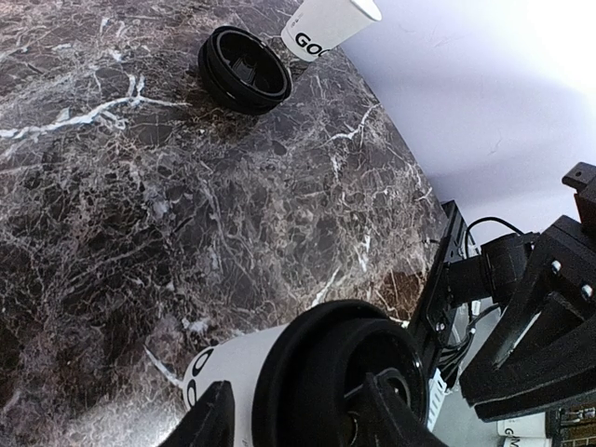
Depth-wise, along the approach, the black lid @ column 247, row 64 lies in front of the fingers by 24.8 cm.
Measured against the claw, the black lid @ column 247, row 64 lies left.
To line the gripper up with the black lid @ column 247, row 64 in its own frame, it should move 4.4 cm to the left and 11.4 cm up.
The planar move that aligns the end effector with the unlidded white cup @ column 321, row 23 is 3.3 cm to the right and 17.2 cm up.
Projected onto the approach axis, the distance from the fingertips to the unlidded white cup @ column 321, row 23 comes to 33.1 cm.
